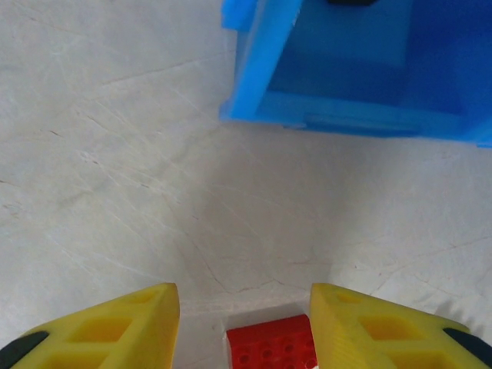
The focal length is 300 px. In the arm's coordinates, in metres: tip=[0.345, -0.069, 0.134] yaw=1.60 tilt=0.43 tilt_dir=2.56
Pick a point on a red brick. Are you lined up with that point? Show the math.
Red brick: pixel (271, 343)
Going straight down, the gripper lands at: (198, 221)
Offset right in the picture ≈ 0.046 m
Offset up in the picture ≈ -0.087 m
Picture right, in the arm's axes = (cos(yaw), sin(yaw)) = (cos(1.60), sin(1.60)) = (-0.029, 1.000)
Picture up, in the arm's axes = (-sin(yaw), cos(yaw)) = (-1.000, -0.029)
Move = offset right × picture right + offset up × picture up = 0.046 × (-0.029, 1.000) + (-0.087) × (-1.000, -0.029) = (0.086, 0.049) m
New position = tip + move = (0.345, -0.069) + (0.086, 0.049) = (0.431, -0.020) m
Length of the move = √(0.086² + 0.049²) = 0.099 m
Lined up (within 0.02 m)? 0.099 ≥ 0.02, so no
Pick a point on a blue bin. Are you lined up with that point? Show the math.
Blue bin: pixel (261, 70)
Going straight down, the gripper lands at: (198, 221)
Offset right in the picture ≈ 0.017 m
Offset up in the picture ≈ 0.078 m
Picture right, in the arm's axes = (cos(yaw), sin(yaw)) = (cos(1.60), sin(1.60)) = (-0.029, 1.000)
Picture up, in the arm's axes = (-sin(yaw), cos(yaw)) = (-1.000, -0.029)
Move = offset right × picture right + offset up × picture up = 0.017 × (-0.029, 1.000) + 0.078 × (-1.000, -0.029) = (-0.078, 0.015) m
New position = tip + move = (0.345, -0.069) + (-0.078, 0.015) = (0.267, -0.054) m
Length of the move = √((-0.078)² + 0.015²) = 0.079 m
Lined up (within 0.02 m)? 0.079 ≥ 0.02, so no
